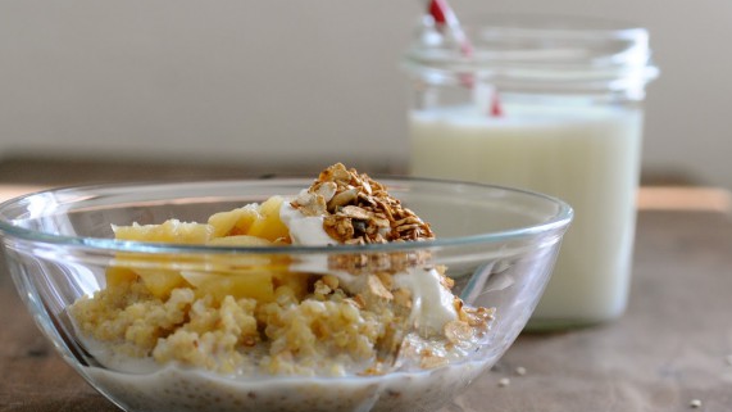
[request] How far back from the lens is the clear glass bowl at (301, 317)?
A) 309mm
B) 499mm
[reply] B
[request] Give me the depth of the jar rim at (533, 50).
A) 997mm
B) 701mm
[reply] B
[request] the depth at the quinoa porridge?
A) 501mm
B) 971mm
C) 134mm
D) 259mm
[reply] A
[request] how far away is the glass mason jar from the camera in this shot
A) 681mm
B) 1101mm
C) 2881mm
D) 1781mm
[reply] A
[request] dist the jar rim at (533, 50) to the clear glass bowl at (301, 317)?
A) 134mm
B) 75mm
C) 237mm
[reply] C
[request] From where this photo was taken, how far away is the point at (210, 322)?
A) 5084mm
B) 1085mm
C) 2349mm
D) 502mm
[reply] D
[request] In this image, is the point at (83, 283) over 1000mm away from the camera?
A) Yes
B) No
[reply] B
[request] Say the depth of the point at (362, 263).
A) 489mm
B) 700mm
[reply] A
